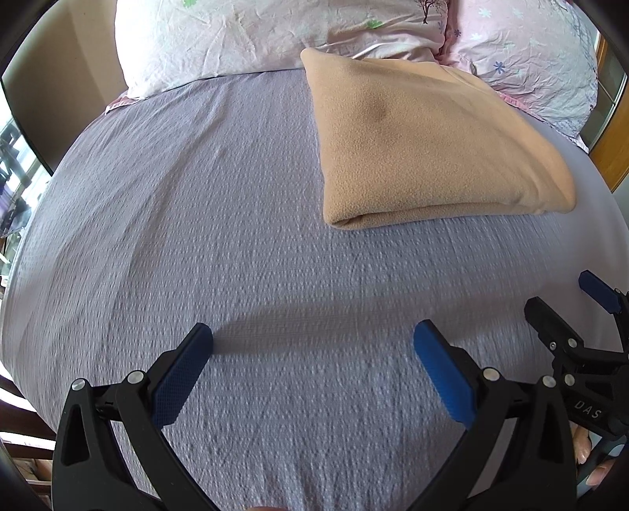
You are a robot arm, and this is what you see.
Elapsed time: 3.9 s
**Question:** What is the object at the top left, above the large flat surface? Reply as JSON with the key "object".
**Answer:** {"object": "white pillow"}

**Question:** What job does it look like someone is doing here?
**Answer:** Folding a piece of fabric

**Question:** How far away from the viewer does the grey bed sheet near [196, 244] sit? Reply in plain English.
**Answer:** The distance between the lens and the grey bed sheet near [196, 244] is 5.3 inches.

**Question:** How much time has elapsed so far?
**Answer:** So far, 3.9 seconds have elapsed.

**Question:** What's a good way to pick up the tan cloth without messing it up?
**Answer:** Grip all its layers together and lift gently

